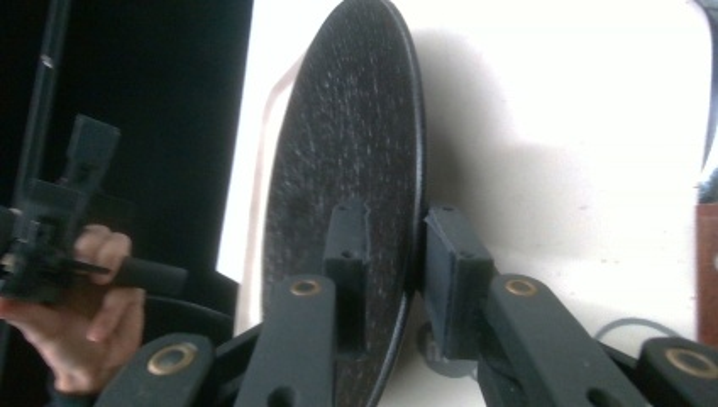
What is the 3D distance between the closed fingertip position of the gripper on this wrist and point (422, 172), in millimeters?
26

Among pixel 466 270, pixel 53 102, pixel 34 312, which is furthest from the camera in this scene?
pixel 53 102

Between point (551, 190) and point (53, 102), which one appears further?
point (53, 102)

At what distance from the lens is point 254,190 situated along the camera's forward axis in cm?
35.0

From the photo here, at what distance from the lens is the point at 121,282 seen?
0.304 m

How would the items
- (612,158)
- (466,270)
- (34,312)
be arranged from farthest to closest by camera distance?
(34,312) > (612,158) > (466,270)

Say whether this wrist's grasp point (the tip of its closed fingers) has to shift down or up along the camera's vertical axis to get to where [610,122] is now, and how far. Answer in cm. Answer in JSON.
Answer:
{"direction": "up", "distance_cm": 2.7}

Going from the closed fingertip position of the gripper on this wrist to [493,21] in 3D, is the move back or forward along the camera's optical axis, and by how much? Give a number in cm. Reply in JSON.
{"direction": "forward", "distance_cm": 1.9}

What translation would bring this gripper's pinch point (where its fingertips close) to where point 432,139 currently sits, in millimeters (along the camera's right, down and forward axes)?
(22, -33, 39)

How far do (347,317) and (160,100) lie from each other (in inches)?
41.75

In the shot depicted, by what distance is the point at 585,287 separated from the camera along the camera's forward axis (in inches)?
3.72

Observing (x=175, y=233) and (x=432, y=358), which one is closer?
(x=432, y=358)

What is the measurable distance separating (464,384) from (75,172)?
29.2cm

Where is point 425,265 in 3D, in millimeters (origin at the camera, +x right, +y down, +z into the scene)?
(16, 14, 86)

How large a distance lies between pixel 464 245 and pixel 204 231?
3.408ft

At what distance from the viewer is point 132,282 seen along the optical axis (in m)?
0.308

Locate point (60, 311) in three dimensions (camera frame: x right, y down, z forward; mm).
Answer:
(-226, 82, 277)

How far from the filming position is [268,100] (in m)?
0.351

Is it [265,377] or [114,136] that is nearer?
[265,377]

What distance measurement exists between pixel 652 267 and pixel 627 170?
24mm

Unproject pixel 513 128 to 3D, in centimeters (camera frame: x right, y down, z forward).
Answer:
(5.0, -2.4, 11.9)

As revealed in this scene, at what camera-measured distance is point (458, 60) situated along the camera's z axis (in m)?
0.145

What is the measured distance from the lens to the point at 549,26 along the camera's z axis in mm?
112

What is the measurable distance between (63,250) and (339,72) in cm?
21.4

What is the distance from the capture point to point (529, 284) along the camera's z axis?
6.9 cm

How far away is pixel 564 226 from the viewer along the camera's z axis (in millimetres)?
101
